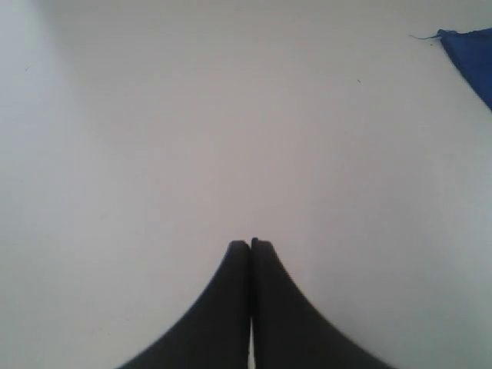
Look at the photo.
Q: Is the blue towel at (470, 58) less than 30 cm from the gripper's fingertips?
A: no
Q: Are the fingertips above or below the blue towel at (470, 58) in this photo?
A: below
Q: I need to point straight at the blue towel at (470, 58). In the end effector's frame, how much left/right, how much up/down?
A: right: 23.1 cm / up: 3.9 cm
